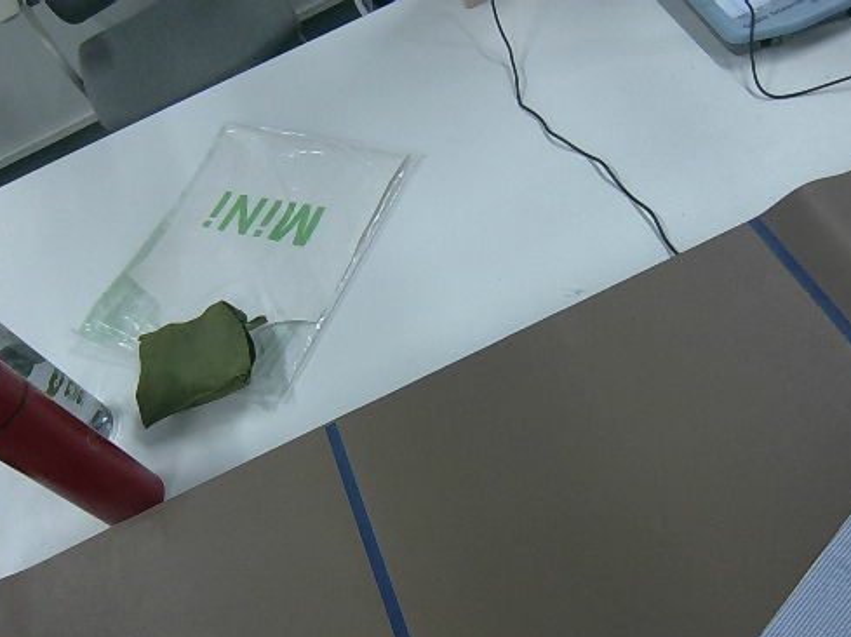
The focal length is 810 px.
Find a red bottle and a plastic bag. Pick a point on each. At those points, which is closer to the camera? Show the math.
Red bottle: pixel (6, 416), depth ≈ 62.9 cm
Plastic bag: pixel (268, 230), depth ≈ 96.4 cm
Comparison: 62.9 < 96.4
Closer: red bottle
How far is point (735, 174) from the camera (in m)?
0.86
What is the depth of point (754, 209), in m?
0.83
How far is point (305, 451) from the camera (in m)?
0.67
